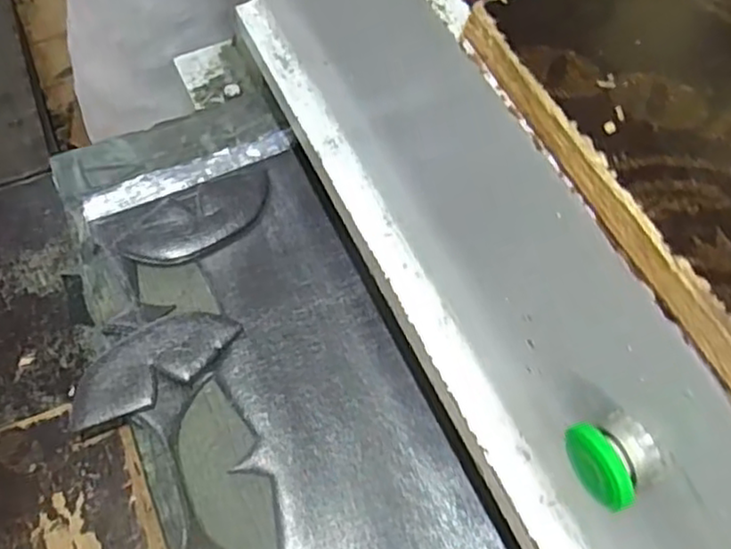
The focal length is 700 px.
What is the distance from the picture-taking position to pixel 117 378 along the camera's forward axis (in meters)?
0.525

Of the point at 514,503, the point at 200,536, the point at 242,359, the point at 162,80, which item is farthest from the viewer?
the point at 162,80

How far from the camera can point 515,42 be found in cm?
29.6

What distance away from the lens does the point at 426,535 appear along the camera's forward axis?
0.494 m

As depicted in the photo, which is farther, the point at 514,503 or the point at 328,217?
the point at 328,217

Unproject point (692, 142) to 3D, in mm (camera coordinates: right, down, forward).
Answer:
(123, -50, 273)

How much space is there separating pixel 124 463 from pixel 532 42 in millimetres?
409

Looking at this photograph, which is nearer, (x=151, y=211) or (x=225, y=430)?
(x=225, y=430)

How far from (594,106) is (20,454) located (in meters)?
0.470

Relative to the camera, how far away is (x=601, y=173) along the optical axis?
26.5 centimetres

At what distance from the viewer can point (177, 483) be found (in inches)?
20.03

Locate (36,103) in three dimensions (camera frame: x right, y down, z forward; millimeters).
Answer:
(-978, -506, 2022)

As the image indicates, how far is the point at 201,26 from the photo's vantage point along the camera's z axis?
3.410 feet

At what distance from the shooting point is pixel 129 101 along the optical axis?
1.146 metres

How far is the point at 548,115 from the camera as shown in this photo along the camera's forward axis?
279mm

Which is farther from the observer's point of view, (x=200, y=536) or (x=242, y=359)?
(x=242, y=359)

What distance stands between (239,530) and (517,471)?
0.679 ft

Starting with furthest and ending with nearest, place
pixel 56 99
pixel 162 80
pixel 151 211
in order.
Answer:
pixel 56 99 > pixel 162 80 > pixel 151 211

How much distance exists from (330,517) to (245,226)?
25.8cm

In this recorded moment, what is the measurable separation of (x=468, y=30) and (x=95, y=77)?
97.6 cm

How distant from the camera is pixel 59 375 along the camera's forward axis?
0.573 m

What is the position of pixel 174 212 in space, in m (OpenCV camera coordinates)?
(-0.168, -0.055, 0.609)

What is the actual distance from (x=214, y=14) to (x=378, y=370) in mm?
699
